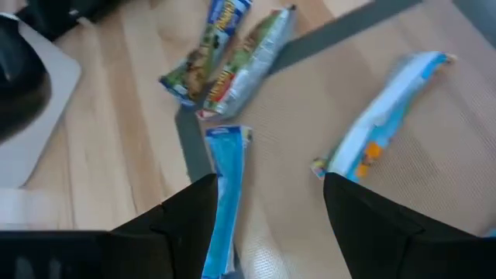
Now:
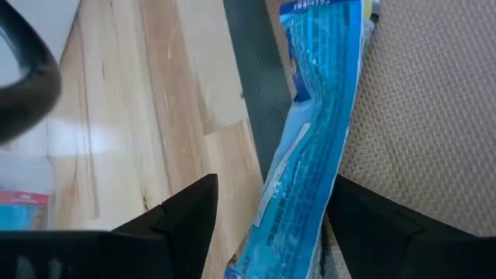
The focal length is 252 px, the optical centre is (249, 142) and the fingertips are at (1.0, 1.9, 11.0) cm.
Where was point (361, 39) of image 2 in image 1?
[243, 148]
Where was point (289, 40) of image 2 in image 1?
[211, 149]
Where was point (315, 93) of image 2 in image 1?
[224, 174]
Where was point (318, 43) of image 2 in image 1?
[224, 153]
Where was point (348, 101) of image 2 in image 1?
[239, 178]
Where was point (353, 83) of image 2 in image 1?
[240, 169]
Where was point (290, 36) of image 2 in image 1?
[211, 148]
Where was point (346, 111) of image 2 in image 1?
[238, 183]
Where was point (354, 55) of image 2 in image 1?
[240, 155]
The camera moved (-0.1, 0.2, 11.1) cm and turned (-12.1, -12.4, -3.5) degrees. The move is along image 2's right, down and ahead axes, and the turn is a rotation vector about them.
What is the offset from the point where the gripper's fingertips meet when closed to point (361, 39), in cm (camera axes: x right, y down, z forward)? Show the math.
In image 1: (243, 148)
Lens distortion: small
With the camera's turn undone = (243, 148) rotated by (12.1, 12.4, 3.5) degrees = (300, 95)
Shift in x = 300 − 361 = -61 px
Pixels from centre = 300 − 249 = 51 px
Depth = (focal length × move right − pixels from centre × move ahead) / shift = (252 × (-0.1) − 51 × 11.1) / (-61) = (-25.2 − 566.1) / (-61) = -591.3 / (-61) = 9.7 cm
Right of the camera = (x − centre x) × depth / focal length = (361 − 249) × 9.7 / 252 = 4.3 cm
Down from the camera = (y − centre y) × depth / focal length = (39 − 142) × 9.7 / 252 = -4.0 cm
From the fingertips = (right, down, depth) − fingertips = (4.3, -4.0, 9.7) − (1.0, 1.9, 11.0) = (3.3, -5.9, -1.3) cm
If I closed now, would that point be between the fingertips? no
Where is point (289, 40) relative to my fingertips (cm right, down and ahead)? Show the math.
In image 1: (211, 149)
Lens distortion: small
With the camera's turn undone = (211, 149) rotated by (12.1, 12.4, 3.5) degrees = (267, 95)
Shift in y = 95 − 40 = 55 px
Pixels from centre = 95 − 142 = -47 px
Depth = (focal length × move down − pixels from centre × move ahead) / shift = (252 × 0.2 − (-47) × 11.1) / 55 = (50.4 − (-521.7)) / 55 = 572.1 / 55 = 10.4 cm
Right of the camera = (x − centre x) × depth / focal length = (289 − 249) × 10.4 / 252 = 1.7 cm
Down from the camera = (y − centre y) × depth / focal length = (40 − 142) × 10.4 / 252 = -4.2 cm
From the fingertips = (right, down, depth) − fingertips = (1.7, -4.2, 10.4) − (1.0, 1.9, 11.0) = (0.7, -6.1, -0.6) cm
If I closed now, would that point be between the fingertips? no
